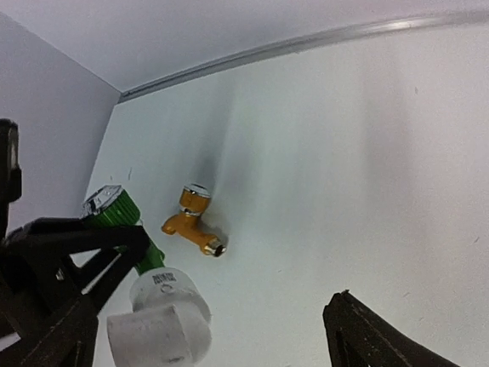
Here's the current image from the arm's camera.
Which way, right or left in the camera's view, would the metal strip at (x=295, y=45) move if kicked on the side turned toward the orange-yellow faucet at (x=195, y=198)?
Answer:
Right
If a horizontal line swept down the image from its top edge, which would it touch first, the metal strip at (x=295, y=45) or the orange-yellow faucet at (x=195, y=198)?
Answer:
The metal strip
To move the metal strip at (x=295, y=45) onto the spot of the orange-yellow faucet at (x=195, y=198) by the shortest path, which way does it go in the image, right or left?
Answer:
Left
